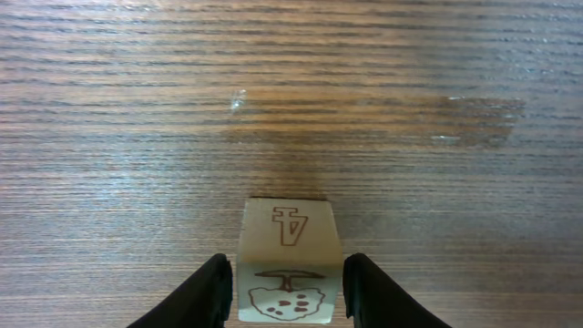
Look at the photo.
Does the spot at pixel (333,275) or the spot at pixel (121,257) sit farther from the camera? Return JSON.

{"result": "spot at pixel (121,257)"}

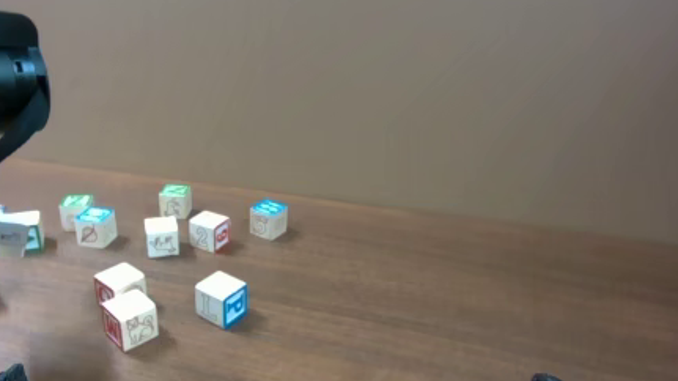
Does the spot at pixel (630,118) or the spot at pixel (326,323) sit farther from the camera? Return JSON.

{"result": "spot at pixel (630,118)"}

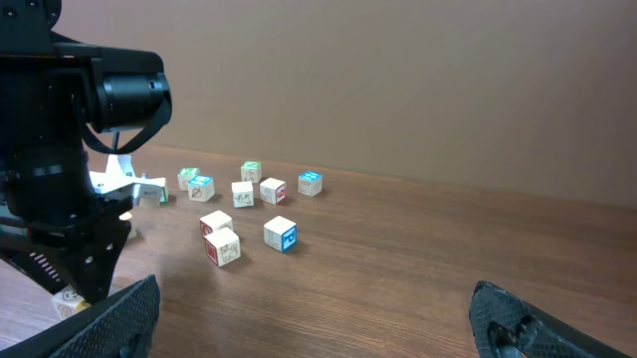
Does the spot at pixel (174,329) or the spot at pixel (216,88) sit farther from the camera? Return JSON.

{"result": "spot at pixel (216,88)"}

